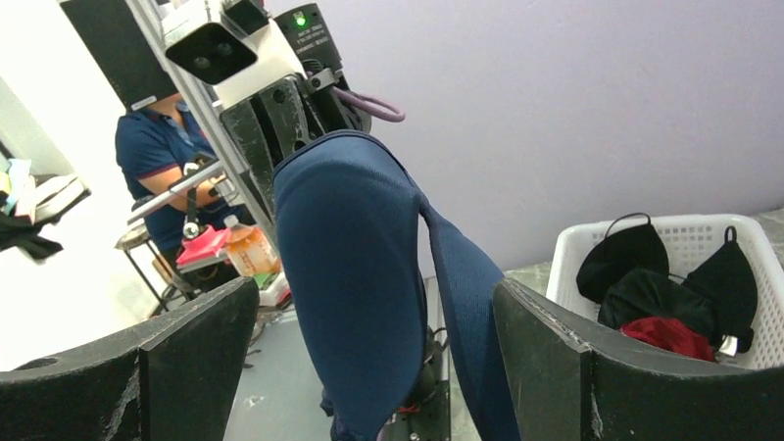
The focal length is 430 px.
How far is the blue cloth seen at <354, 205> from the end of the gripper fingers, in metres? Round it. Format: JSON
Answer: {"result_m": 0.04}
